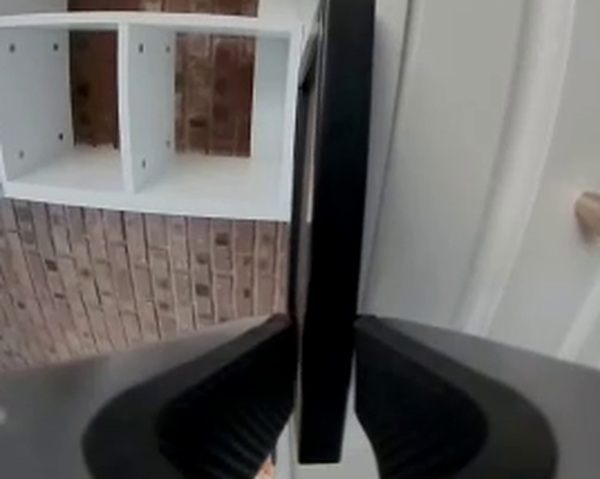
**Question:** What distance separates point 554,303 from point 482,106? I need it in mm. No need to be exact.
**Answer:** 136 mm

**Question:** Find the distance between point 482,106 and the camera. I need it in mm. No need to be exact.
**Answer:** 109 mm

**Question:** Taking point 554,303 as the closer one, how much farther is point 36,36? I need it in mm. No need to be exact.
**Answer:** 270 mm

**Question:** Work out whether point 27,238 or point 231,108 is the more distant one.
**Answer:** Point 27,238

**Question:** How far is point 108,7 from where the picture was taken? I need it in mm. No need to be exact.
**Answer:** 576 mm

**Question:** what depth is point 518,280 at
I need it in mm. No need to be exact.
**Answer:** 159 mm

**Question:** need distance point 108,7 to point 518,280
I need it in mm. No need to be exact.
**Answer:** 855 mm

